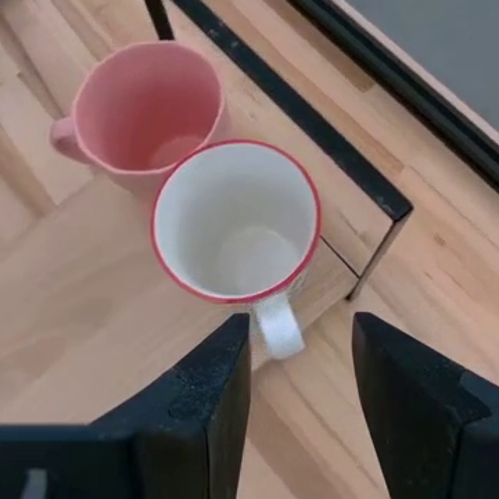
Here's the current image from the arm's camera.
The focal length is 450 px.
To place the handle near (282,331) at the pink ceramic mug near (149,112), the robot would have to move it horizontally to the left in the image.
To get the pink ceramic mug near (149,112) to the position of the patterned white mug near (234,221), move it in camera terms 57 mm right, 72 mm down and 21 mm back.
